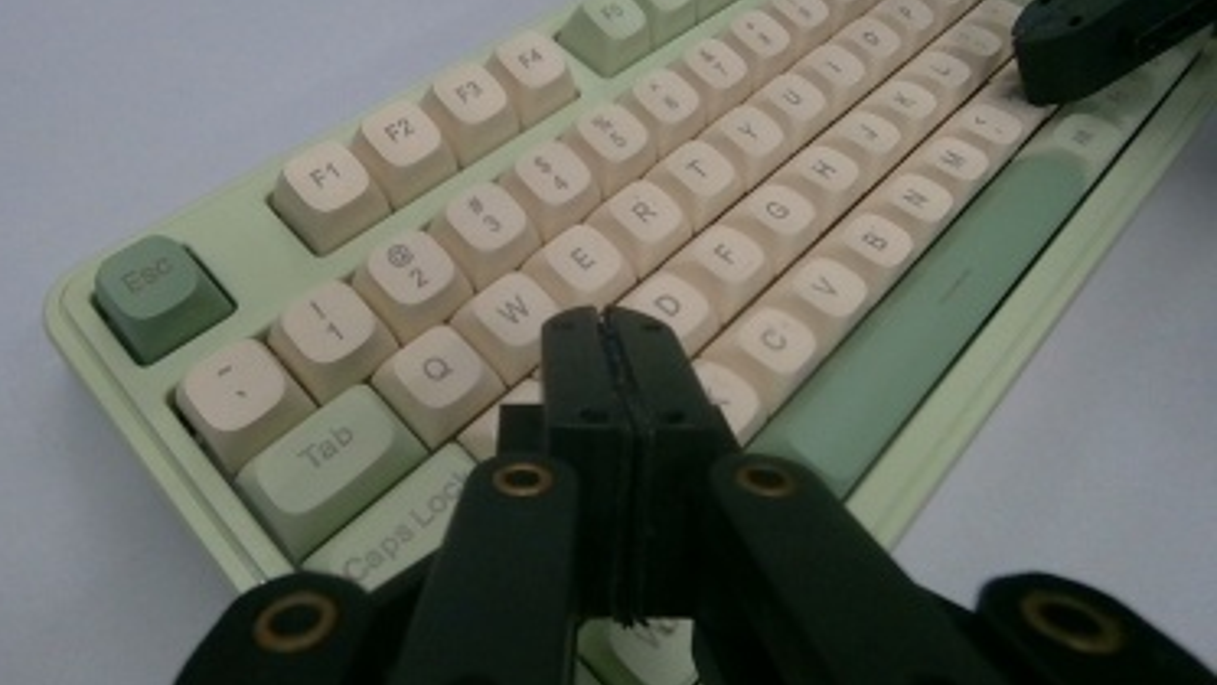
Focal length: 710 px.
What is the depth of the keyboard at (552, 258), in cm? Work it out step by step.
Real span ≈ 24.5 cm
Edges: (51, 300), (1134, 211)
Apparent span = √((1134 - 51)² + (300 - 211)²) = 1087 px
Distance = focal length × real span / apparent span = 710 × 24.5 / 1087 = 16.0 cm
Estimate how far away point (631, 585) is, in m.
0.08
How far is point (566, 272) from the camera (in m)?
0.14
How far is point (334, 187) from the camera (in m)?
0.14
